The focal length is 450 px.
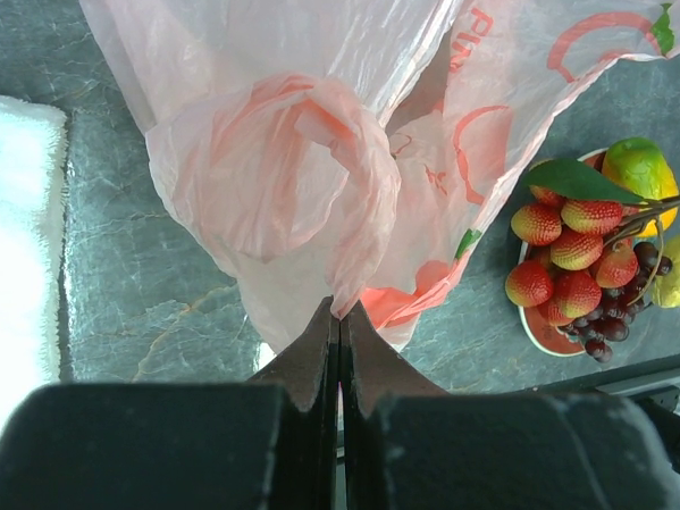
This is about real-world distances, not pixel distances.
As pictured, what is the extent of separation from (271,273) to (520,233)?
255 mm

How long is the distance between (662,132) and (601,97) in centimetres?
12.6

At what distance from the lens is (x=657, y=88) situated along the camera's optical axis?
0.478 metres

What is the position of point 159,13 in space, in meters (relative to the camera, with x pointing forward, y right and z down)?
(0.245, -0.100, -0.135)

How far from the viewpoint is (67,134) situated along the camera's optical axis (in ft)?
0.813

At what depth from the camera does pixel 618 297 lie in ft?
1.343

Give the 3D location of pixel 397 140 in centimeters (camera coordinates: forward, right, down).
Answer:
(29.9, 3.9, -7.7)

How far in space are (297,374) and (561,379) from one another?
52.9cm

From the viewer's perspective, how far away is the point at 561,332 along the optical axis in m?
0.468

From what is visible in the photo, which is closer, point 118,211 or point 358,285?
point 358,285

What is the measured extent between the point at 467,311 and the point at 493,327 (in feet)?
0.143

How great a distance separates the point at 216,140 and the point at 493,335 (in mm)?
355

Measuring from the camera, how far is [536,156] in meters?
0.418

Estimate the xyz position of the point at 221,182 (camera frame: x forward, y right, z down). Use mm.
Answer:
(194, -51, -32)

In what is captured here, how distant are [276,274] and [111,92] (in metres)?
0.154

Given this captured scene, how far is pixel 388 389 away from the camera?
77mm

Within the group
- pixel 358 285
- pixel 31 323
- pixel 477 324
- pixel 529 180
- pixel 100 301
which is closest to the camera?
pixel 358 285

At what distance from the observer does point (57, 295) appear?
0.810 feet

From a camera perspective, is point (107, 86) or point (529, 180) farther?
point (529, 180)

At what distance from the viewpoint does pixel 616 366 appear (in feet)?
1.890

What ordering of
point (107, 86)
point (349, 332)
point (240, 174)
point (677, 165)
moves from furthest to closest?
1. point (677, 165)
2. point (107, 86)
3. point (240, 174)
4. point (349, 332)

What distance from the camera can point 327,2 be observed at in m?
0.256

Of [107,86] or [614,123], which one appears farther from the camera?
[614,123]
